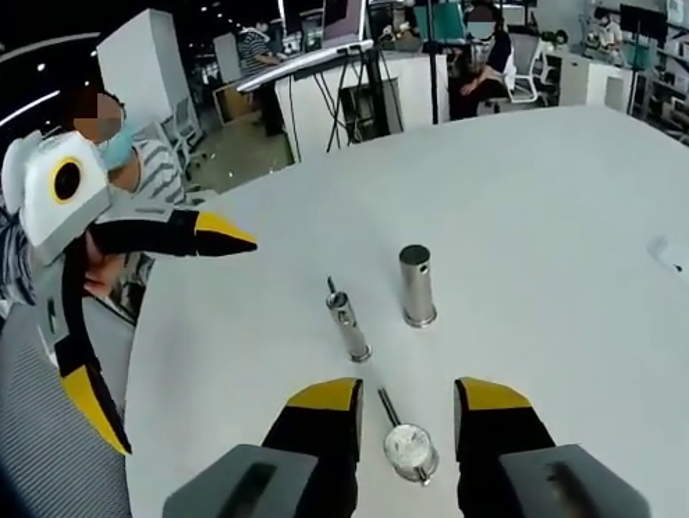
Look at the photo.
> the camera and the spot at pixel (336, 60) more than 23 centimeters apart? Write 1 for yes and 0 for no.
1
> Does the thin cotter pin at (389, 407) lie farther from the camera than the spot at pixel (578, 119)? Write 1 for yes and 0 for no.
0
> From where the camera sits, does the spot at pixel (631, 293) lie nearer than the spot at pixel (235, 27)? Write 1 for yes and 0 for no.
1
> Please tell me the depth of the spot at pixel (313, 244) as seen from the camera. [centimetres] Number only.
31.6
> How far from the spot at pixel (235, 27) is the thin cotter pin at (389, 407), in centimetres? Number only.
498.2
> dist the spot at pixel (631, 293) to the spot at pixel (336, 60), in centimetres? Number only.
57.8
